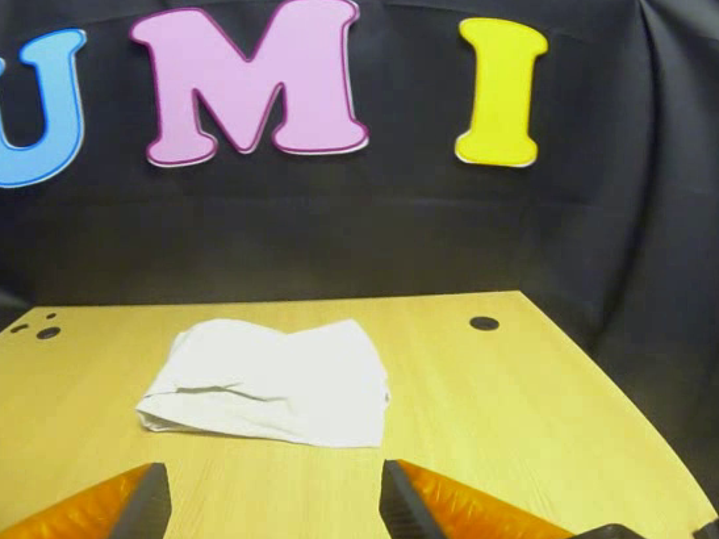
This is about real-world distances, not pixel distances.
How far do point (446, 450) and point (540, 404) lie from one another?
0.462 ft

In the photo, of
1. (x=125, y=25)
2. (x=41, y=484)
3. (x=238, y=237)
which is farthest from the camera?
(x=238, y=237)

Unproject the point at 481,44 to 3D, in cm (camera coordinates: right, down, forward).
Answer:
(19.8, -36.9, 51.7)

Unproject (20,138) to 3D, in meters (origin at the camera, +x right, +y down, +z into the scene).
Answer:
(-0.515, -0.251, 0.471)

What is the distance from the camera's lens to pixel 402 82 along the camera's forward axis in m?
0.552

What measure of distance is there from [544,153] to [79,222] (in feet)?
2.563

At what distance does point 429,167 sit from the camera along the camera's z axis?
630 mm

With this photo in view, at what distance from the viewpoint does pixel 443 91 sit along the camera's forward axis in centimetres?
56.5

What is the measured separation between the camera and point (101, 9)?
41.3cm

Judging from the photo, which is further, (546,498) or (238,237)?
(238,237)

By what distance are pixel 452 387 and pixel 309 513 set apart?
240 millimetres

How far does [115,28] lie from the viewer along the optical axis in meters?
0.435

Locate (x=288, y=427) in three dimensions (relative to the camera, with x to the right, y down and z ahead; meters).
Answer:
(-0.065, 0.177, 0.382)

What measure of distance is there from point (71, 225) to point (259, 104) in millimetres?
386

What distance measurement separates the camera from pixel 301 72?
51.7 centimetres

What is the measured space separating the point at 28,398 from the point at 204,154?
0.457 meters

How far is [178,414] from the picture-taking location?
37.8cm

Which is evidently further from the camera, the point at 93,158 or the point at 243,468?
the point at 93,158

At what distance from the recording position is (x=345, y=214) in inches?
25.66

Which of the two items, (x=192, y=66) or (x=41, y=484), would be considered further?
(x=192, y=66)

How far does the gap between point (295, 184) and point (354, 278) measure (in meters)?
0.207

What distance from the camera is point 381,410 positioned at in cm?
42.0

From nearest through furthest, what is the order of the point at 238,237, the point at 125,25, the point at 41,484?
the point at 41,484 → the point at 125,25 → the point at 238,237
